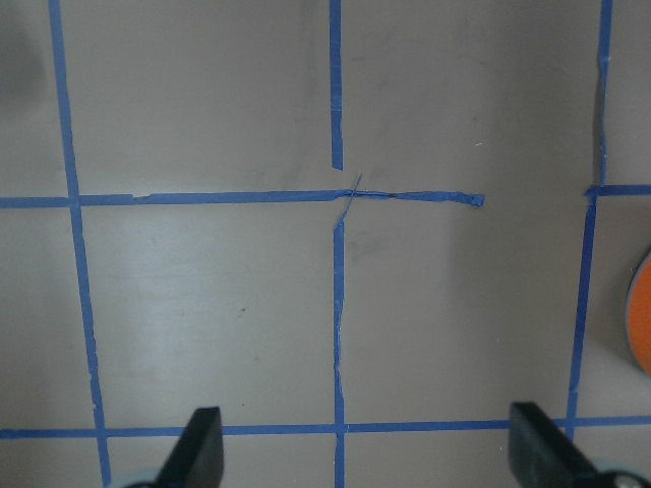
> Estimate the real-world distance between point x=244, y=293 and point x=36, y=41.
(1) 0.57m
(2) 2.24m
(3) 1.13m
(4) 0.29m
(4) 0.29m
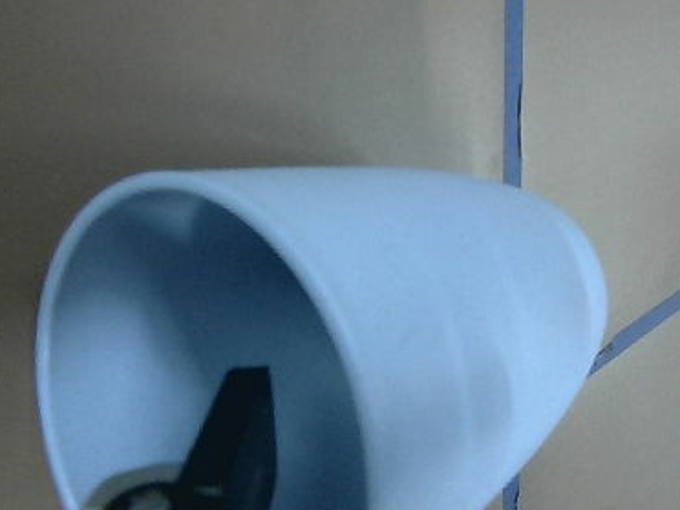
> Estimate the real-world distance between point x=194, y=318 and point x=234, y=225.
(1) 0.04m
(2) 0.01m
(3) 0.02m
(3) 0.02m
